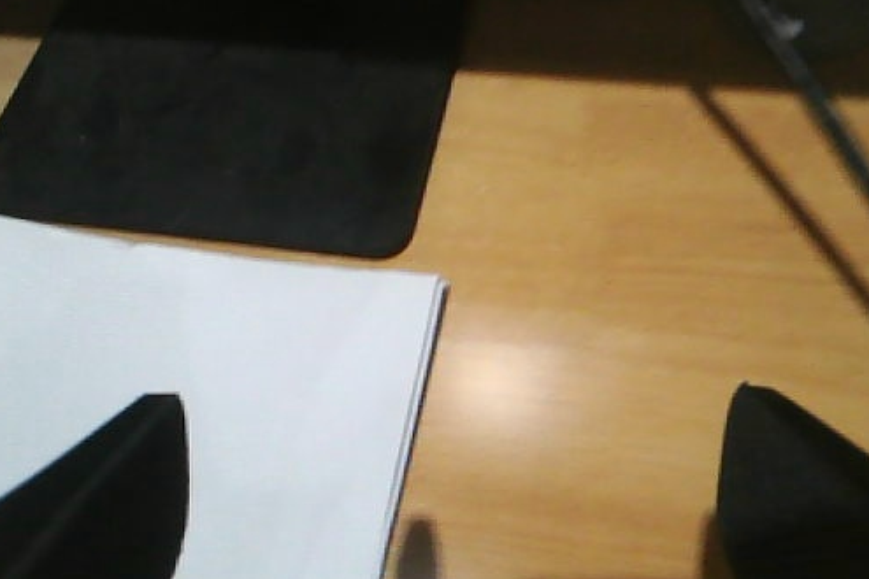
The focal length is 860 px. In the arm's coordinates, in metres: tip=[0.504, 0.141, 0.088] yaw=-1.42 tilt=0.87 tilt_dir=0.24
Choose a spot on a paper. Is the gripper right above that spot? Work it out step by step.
Paper: at (32, 327)
Where the gripper would land: (495, 574)
Error right in the image ≈ -0.161 m
Error up in the image ≈ 0.081 m
Image right, in the arm's axes = (cos(yaw), sin(yaw)) = (cos(-1.42), sin(-1.42)) = (0.150, -0.989)
Image up, in the arm's axes = (-sin(yaw), cos(yaw)) = (0.989, 0.150)
Move = error right × image right + error up × image up = -0.161 × (0.150, -0.989) + 0.081 × (0.989, 0.150) = (0.056, 0.171) m
Target = tip + move = (0.504, 0.141) + (0.056, 0.171) = (0.560, 0.312) m
Distance to move = √(0.056² + 0.171²) = 0.180 m
Lined up (within 0.02 m)? 0.180 ≥ 0.02, so no
